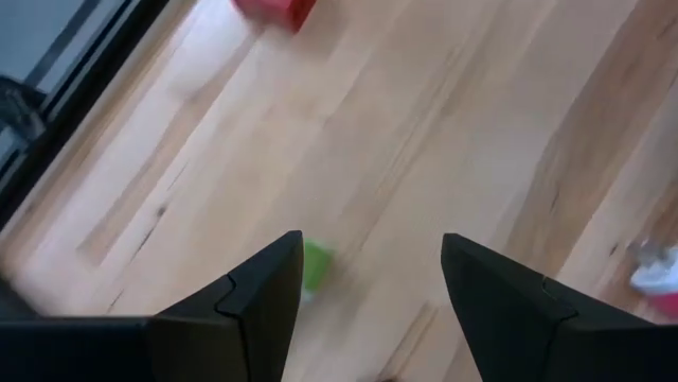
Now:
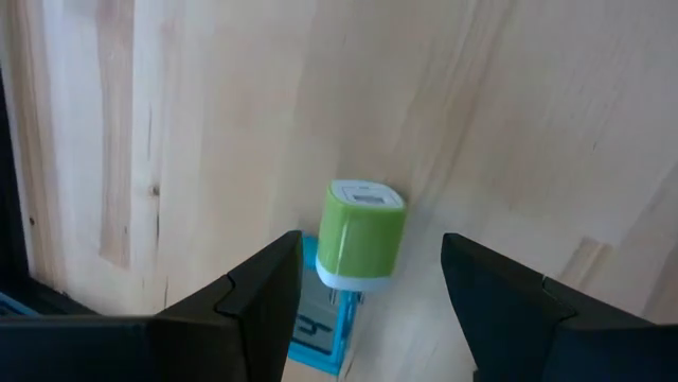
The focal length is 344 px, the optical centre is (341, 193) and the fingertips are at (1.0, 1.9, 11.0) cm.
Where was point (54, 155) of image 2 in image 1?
[91, 168]
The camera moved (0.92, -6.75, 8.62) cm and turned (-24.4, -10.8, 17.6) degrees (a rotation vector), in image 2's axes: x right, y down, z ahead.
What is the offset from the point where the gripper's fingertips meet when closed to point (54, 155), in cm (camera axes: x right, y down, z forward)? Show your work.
In image 1: (91, 168)
Lens distortion: small
With the camera's turn undone = (91, 168) rotated by (24.4, 10.8, -17.6) degrees = (147, 90)
Disparity in x = 147 − 54 = 93 px
Pixels from centre = 147 − 341 = -194 px
Depth = (focal length × move right − pixels from centre × move ahead) ÷ disparity = (344 × 0.92 − (-194) × 8.62) ÷ 93 = (316.48 − (-1672.28)) ÷ 93 = 1988.76 ÷ 93 = 21.4 cm
Right of the camera ≈ -18.1 cm
Down from the camera ≈ -2.4 cm
Offset = (right, down, depth) − fingertips = (-18.1, -2.4, 21.4) − (1.0, 1.9, 11.0) = (-19.1, -4.3, 10.4) cm
Between the fingers? no
